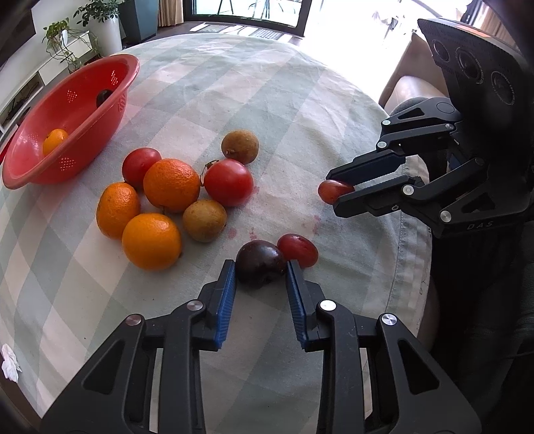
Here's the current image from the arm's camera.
**Question:** Compared with the spot now at the image centre, does the orange at (151,237) slip out of the picture later or earlier when the camera turns right?
**Answer:** Earlier.

**Question:** To move the orange at (151,237) toward the middle of the image, do I slide it left or right?
**Answer:** Right.

**Question:** If things can only be pushed leftward in the camera's view, which of the tomato at (330,189) or the red tomato-like fruit at (229,183) should be pushed to widen the gap between them?
**Answer:** The red tomato-like fruit.

**Question:** Leave the leftmost of the two items and take the other. Which one gets taken, the red tomato-like fruit at (229,183) or the tomato at (330,189)?
**Answer:** The tomato.

